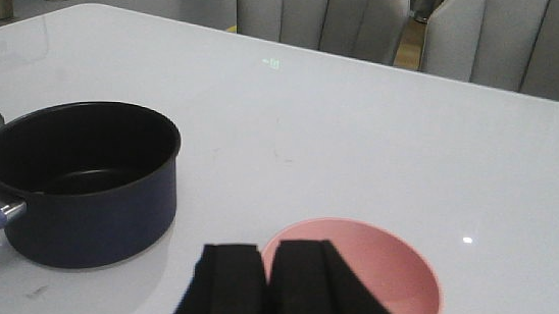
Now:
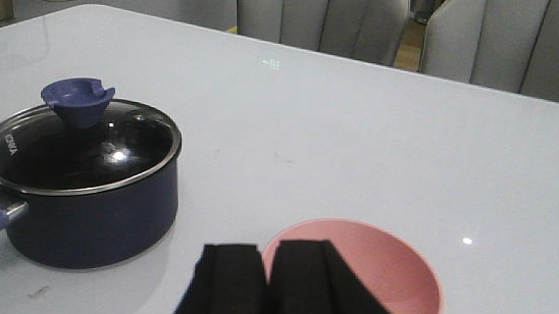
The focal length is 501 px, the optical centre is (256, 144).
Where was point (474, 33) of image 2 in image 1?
[474, 31]
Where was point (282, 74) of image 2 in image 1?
[281, 74]
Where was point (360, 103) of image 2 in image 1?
[360, 102]
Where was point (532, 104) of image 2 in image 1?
[532, 103]
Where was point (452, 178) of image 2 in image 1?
[452, 177]
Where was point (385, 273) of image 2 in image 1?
[384, 273]
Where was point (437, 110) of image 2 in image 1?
[436, 109]
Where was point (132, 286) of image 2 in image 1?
[131, 286]
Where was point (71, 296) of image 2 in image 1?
[70, 296]
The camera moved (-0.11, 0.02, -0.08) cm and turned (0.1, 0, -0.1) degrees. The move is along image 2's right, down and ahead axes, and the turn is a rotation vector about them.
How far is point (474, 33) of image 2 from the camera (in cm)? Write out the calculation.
Match in image 1: (474, 31)
Lens distortion: small
With the camera's turn undone = (474, 31) rotated by (-0.1, 0, 0.1) degrees = (474, 32)
Parallax in y = 32 - 33 = -1 px, too small to triangulate
Depth by eye: about 120.1 cm
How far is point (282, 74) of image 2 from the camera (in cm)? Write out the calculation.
Match in image 1: (281, 74)
Lens distortion: small
With the camera's turn undone = (281, 74) rotated by (-0.1, 0, 0.1) degrees = (281, 75)
Parallax in x = 281 - 282 = -1 px, too small to triangulate
Depth by eye: about 85.9 cm
